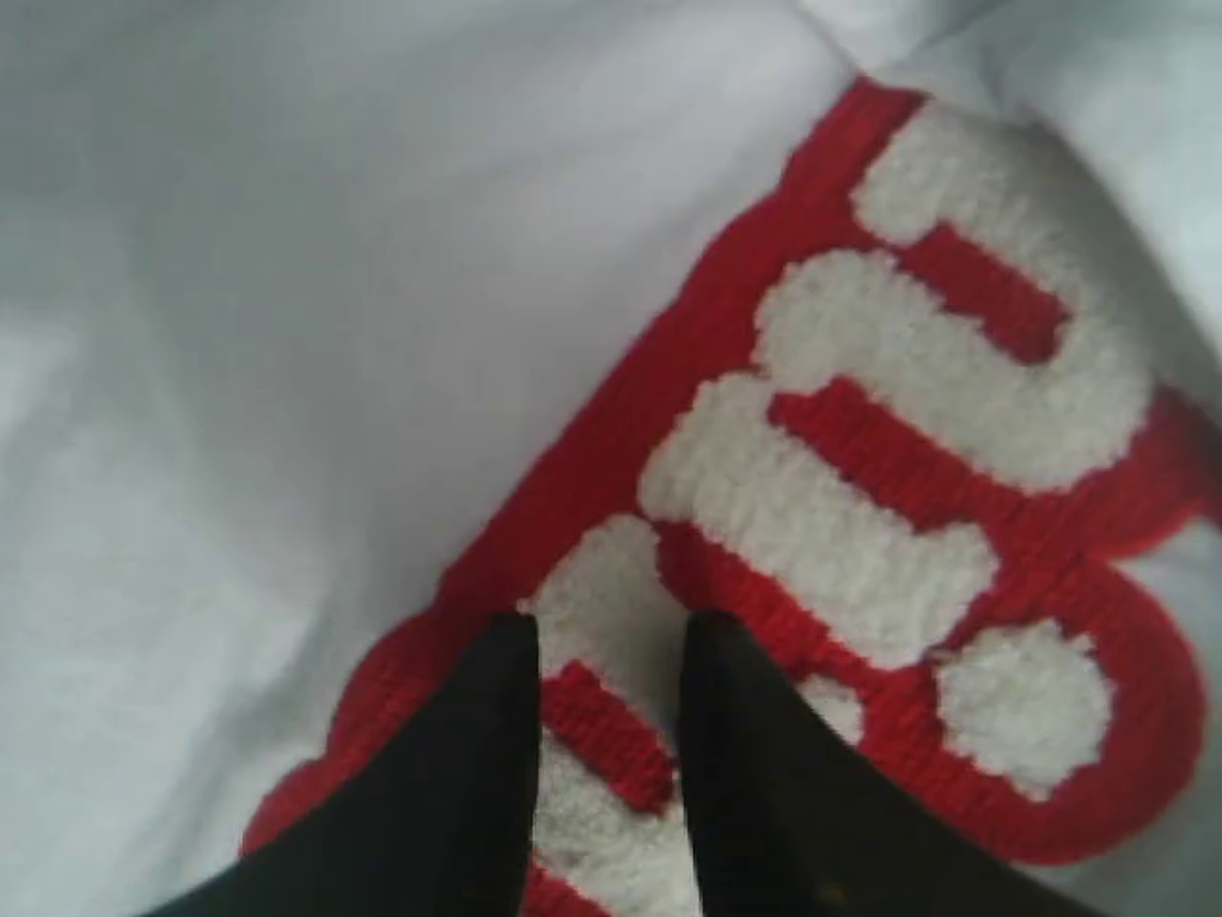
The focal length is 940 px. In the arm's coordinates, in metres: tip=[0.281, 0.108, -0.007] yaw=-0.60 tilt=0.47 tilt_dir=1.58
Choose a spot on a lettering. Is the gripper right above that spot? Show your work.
Lettering: at (841, 533)
Going straight down, the gripper lands at: (604, 670)
Gap right in the picture ≈ 0.028 m
Gap up in the picture ≈ 0.019 m
Picture right, in the arm's axes = (cos(yaw), sin(yaw)) = (cos(-0.60), sin(-0.60)) = (0.825, -0.565)
Picture up, in the arm's axes = (-sin(yaw), cos(yaw)) = (0.565, 0.825)
Move = gap right × picture right + gap up × picture up = 0.028 × (0.825, -0.565) + 0.019 × (0.565, 0.825) = (0.034, 0.000) m
New position = tip + move = (0.281, 0.108) + (0.034, 0.000) = (0.315, 0.108) m
Distance to move = √(0.034² + 0.000²) = 0.034 m
Lined up (within 0.02 m)? 0.034 ≥ 0.02, so no
